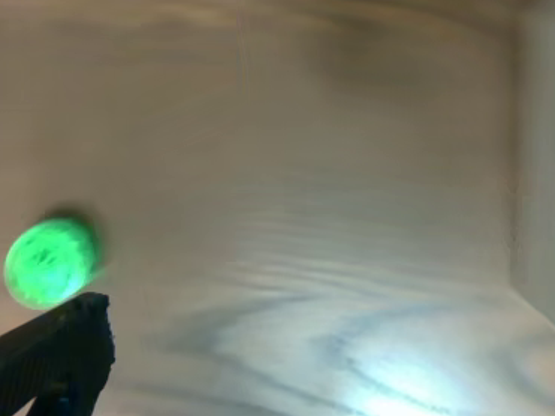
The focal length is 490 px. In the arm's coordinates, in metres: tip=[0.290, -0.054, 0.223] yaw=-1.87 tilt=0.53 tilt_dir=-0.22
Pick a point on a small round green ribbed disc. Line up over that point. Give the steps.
Small round green ribbed disc: pixel (51, 258)
Going straight down, the gripper lands at: (349, 224)
Gap right in the picture: about -0.193 m
Gap up in the picture: about -0.024 m
Picture right, in the arm's axes = (cos(yaw), sin(yaw)) = (cos(-1.87), sin(-1.87)) = (-0.295, -0.956)
Picture up, in the arm's axes = (-sin(yaw), cos(yaw)) = (0.956, -0.295)
Move = gap right * picture right + gap up * picture up = -0.193 * (-0.295, -0.956) + (-0.024) * (0.956, -0.295) = (0.034, 0.192) m
New position = tip + move = (0.290, -0.054) + (0.034, 0.192) = (0.324, 0.138) m
Distance to move = sqrt(0.034^2 + 0.192^2) = 0.195 m
Lined up before the move (within 0.02 m)? 0.195 >= 0.02, so no
